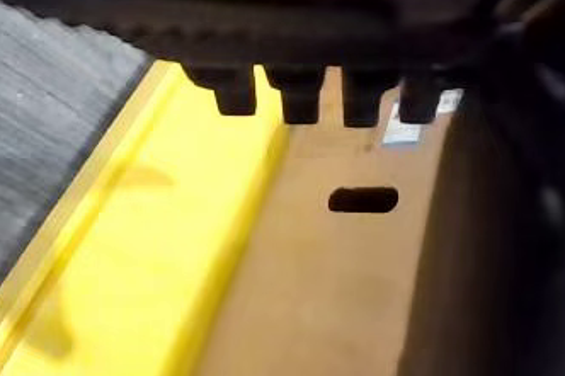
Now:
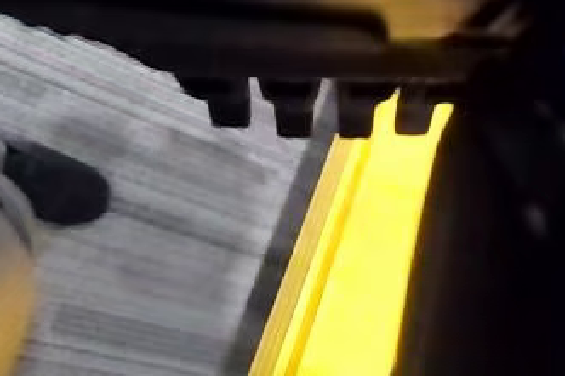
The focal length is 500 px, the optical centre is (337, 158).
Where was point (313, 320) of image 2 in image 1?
out of view
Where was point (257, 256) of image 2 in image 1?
out of view
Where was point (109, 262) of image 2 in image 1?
out of view
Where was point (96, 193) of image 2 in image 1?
out of view
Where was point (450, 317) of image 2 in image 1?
on the gripper
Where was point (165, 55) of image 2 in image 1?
on the gripper
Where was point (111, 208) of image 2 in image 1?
out of view
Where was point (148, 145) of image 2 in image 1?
out of view
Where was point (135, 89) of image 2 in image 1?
out of view
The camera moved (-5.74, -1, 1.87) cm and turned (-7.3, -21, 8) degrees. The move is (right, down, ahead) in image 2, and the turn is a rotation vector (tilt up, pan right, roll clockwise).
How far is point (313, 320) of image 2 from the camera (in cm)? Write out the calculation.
Match in image 1: out of view, so can't triangulate
Depth by eye ~ 43.0 cm
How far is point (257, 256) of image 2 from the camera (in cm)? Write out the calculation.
Match in image 1: out of view, so can't triangulate
Depth by eye ~ 63.5 cm
